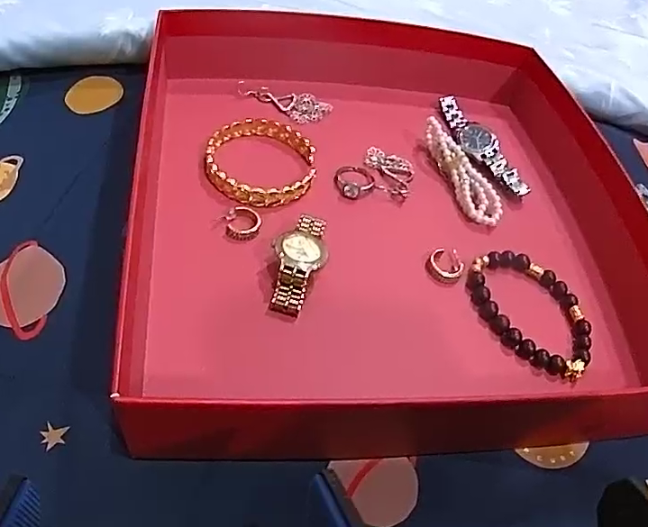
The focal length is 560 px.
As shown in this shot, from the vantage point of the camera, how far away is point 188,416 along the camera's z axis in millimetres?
146

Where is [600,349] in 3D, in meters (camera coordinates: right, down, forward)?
(0.139, 0.036, 0.247)

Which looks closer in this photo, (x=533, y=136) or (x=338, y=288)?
(x=338, y=288)

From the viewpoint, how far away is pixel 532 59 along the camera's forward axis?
33.3cm

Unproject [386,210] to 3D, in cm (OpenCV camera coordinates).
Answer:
(3.1, -2.6, 27.4)

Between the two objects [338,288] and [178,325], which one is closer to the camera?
[178,325]

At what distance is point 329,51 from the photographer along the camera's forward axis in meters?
0.320

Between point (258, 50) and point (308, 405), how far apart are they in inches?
9.23

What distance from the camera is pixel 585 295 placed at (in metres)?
0.267

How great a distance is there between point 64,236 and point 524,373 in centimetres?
21.4

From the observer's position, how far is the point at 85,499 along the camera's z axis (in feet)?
0.529

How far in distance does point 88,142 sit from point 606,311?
0.286 m

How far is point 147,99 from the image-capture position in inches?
8.81

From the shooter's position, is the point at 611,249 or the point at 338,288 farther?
the point at 611,249

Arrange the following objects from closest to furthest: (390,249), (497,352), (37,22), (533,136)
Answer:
(497,352), (390,249), (37,22), (533,136)

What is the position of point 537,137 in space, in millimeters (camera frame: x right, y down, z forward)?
(142, -83, 336)

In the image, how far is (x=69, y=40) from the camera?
289 mm

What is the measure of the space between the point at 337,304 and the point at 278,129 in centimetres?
10.9

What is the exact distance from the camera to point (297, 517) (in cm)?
17.4

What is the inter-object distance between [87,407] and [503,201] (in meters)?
0.235

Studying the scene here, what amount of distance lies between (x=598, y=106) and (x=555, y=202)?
13.1 cm

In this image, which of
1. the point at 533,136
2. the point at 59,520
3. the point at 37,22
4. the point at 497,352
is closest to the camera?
the point at 59,520

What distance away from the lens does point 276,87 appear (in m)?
0.324
